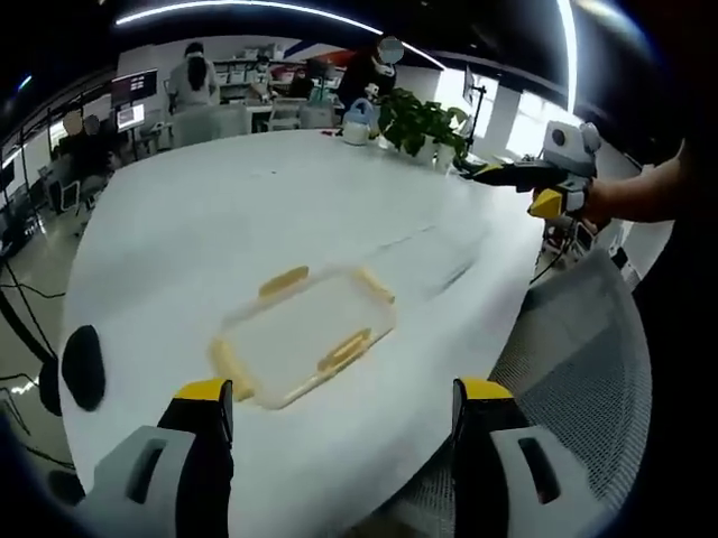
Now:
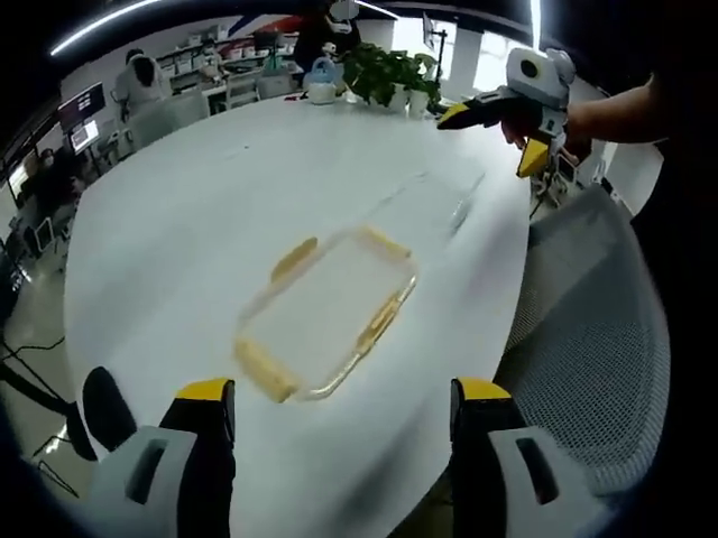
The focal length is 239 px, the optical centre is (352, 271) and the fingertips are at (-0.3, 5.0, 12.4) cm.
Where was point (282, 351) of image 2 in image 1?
[252, 358]
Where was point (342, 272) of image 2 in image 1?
[326, 303]
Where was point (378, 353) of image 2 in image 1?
[341, 380]
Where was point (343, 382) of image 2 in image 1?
[299, 399]
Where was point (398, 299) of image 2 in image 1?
[369, 337]
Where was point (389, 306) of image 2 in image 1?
[356, 341]
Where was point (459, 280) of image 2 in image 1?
[437, 332]
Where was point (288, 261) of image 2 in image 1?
[278, 283]
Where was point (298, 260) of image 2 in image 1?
[287, 285]
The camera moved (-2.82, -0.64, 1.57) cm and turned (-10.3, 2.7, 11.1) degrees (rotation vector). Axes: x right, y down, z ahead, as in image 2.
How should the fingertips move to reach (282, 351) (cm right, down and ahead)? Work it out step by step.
Same point in image 1: (252, 358)
Lens distortion: too large to triangulate
Estimated depth ≈ 19.2 cm
Right of the camera ≈ -6.1 cm
Down from the camera ≈ 7.0 cm
From the fingertips = (right, down, depth) - fingertips = (-6.1, 7.0, 19.2) - (-0.3, 5.0, 12.4) = (-5.8, 2.0, 6.8) cm
Would closing now pinch that exact spot? no
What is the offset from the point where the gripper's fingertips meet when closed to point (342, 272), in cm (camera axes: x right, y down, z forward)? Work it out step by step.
Same point in image 1: (326, 303)
Lens distortion: small
Without the rotation = (326, 303) rotated by (10.3, -2.7, -11.1) degrees = (317, 266)
Disparity in x = 317 - 342 = -25 px
Pixels from centre = 317 - 352 = -35 px
Depth = (focal length * move right - pixels from centre * move ahead) / disparity = (239 * (-2.82) - (-35) * 1.57) / (-25) = (-673.98 - (-54.95)) / (-25) = -619.03 / (-25) = 24.8 cm
Right of the camera = (x - centre x) * depth / focal length = (342 - 352) * 24.8 / 239 = -1.0 cm
Down from the camera = (y - centre y) * depth / focal length = (272 - 271) * 24.8 / 239 = 0.1 cm
From the fingertips = (right, down, depth) - fingertips = (-1.0, 0.1, 24.8) - (-0.3, 5.0, 12.4) = (-0.7, -4.9, 12.4) cm
Would closing now pinch that exact spot? no
